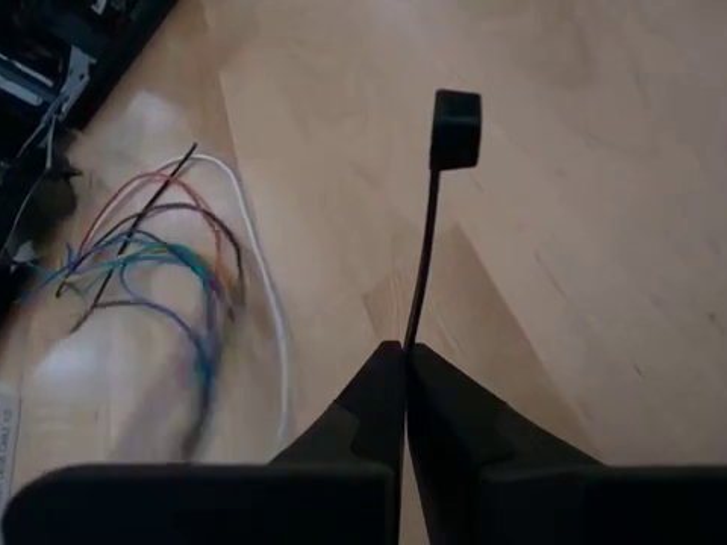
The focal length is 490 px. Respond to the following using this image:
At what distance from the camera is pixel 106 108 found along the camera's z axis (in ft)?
1.537

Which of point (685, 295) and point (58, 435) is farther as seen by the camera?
point (58, 435)

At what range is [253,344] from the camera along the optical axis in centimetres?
20.4

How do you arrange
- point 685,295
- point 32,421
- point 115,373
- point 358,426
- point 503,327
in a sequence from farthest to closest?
1. point 32,421
2. point 115,373
3. point 503,327
4. point 685,295
5. point 358,426

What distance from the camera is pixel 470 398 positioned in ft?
0.249

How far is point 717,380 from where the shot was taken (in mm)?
99

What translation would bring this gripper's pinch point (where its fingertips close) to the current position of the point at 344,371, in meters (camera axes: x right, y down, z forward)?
(-0.017, 0.014, 0.057)

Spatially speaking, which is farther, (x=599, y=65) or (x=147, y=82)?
(x=147, y=82)

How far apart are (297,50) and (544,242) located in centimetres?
19.2

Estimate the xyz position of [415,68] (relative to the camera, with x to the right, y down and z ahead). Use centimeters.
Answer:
(2.1, -8.2, 19.7)

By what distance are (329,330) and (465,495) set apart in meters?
0.116

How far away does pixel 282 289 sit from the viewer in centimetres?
20.4

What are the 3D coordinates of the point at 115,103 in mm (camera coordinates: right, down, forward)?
(-229, -156, 452)

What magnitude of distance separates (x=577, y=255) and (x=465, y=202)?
4.2 centimetres

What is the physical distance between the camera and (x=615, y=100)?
5.36 inches

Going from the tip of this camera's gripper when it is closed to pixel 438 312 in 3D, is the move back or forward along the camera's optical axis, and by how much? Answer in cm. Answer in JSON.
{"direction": "forward", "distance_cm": 4.0}

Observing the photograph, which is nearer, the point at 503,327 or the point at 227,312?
the point at 503,327

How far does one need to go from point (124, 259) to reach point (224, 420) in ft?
0.562

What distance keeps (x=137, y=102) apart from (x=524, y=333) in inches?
15.81

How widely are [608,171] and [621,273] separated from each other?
0.097 ft

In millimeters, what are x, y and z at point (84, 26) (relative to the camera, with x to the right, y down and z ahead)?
(-259, -229, 453)

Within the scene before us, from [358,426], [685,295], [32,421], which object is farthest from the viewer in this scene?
[32,421]

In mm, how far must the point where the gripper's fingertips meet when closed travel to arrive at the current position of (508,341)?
36

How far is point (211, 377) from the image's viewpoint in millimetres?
215

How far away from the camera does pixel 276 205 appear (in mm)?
228

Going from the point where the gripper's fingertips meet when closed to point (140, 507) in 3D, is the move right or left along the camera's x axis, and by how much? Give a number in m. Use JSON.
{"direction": "left", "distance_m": 0.026}

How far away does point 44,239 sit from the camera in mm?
445
